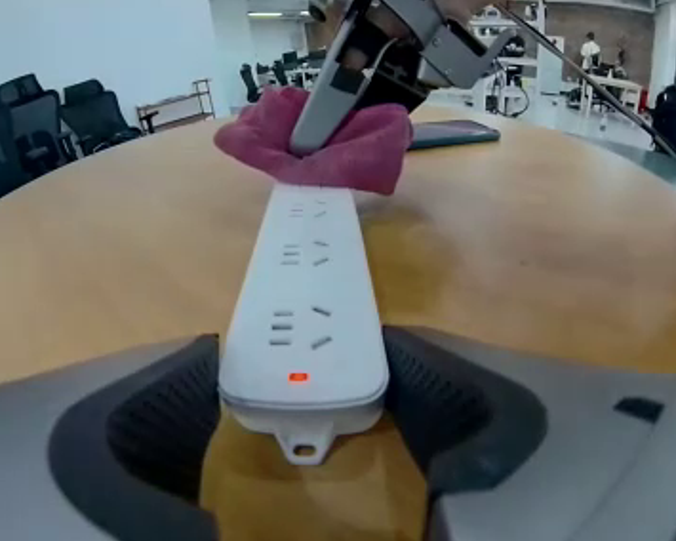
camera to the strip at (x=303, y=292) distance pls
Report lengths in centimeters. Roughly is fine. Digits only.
11
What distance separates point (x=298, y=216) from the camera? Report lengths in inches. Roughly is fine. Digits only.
5
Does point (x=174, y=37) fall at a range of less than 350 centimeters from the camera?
yes
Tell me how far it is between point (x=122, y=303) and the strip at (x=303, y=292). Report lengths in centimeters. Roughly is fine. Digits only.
13
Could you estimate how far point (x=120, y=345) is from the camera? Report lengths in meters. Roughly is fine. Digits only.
0.13
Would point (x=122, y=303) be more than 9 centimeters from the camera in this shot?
yes
